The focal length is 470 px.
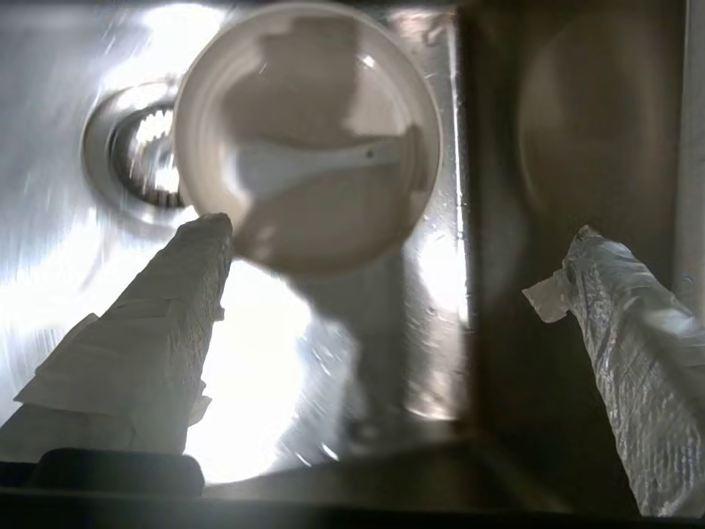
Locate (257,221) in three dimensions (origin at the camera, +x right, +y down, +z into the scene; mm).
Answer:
(-77, -34, 381)

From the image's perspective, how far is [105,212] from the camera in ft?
1.192

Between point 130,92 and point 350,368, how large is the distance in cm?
27.8

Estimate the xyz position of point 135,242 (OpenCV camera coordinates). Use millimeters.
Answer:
(-170, -17, 371)

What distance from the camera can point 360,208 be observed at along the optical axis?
1.291 ft

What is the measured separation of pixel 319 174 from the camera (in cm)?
38.6

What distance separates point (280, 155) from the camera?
0.380m

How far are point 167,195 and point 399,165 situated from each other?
0.612ft

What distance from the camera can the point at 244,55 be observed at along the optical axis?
1.175 feet

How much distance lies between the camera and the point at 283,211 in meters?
0.384

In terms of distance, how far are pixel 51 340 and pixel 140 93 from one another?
0.200 m

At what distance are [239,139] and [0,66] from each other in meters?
0.174

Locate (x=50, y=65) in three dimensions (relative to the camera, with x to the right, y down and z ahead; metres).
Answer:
(-0.221, -0.145, 0.345)

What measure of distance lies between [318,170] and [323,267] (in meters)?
0.080

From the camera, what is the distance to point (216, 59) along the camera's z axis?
0.354 meters

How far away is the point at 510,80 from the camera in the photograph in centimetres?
36.4

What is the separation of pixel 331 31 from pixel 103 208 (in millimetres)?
221

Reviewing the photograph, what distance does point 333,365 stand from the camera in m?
0.402
